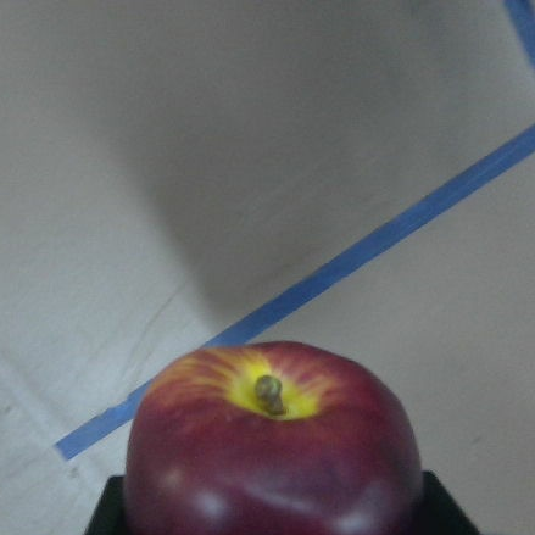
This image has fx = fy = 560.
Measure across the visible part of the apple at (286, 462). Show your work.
Physical size ~ 6.7 cm
Edges: (127, 461), (420, 464)
Apparent size = sqrt((420 - 127)**2 + (464 - 461)**2) = 293 px
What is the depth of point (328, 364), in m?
0.14
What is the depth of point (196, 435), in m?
0.12
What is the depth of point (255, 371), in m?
0.14
